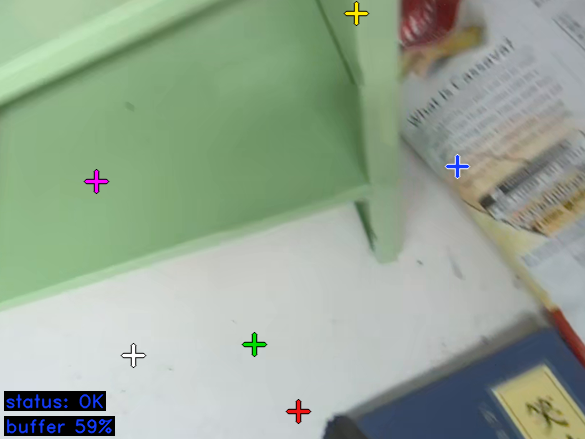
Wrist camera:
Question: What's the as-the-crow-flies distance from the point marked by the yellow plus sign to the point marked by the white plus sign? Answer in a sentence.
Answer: I'd say 31.1 centimeters.

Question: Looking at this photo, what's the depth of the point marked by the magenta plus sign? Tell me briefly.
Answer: 28.8 centimeters or so.

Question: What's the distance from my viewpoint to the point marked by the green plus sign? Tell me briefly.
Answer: Looks like 36.8 centimeters.

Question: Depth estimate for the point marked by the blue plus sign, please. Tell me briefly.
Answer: 34.0 centimeters from the camera.

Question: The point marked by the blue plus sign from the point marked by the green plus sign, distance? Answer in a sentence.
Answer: They're about 17.4 centimeters apart.

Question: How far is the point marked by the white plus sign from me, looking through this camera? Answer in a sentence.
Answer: Its depth is about 37.7 centimeters.

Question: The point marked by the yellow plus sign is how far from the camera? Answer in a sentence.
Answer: The camera is 15.3 centimeters from the point marked by the yellow plus sign.

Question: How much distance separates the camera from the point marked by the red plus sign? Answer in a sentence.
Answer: Its depth is about 34.8 centimeters.

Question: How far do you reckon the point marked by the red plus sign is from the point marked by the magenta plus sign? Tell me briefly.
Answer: Just about 19.5 centimeters.

